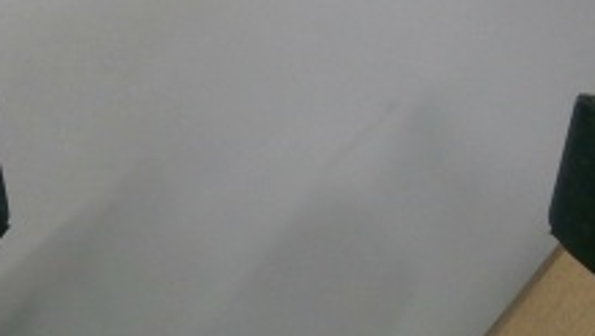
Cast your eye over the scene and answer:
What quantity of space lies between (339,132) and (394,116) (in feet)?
0.047

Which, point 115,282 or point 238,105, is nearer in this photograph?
point 115,282

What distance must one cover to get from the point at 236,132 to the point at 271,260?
3.0 cm

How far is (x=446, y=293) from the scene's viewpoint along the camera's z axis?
12.7cm

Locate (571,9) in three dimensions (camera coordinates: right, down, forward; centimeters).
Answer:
(7.3, -4.3, 16.4)

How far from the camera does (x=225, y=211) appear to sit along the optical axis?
0.412 feet

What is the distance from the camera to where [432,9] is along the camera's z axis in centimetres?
15.6

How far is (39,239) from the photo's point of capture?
116mm

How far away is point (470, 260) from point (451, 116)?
3.5 cm

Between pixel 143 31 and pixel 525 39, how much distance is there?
0.098 metres

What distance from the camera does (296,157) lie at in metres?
0.133

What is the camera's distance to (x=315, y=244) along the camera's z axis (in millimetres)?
126

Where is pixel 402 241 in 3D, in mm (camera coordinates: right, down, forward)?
(22, 15, 129)

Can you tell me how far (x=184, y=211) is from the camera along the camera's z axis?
124 millimetres

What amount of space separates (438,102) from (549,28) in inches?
1.63

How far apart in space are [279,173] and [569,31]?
89 millimetres

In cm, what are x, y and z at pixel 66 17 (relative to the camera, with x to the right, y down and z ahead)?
(-5.7, -3.7, 13.8)

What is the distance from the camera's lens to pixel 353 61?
0.479 feet

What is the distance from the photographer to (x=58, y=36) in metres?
0.136

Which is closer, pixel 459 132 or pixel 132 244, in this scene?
pixel 132 244

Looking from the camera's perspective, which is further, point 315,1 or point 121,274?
point 315,1
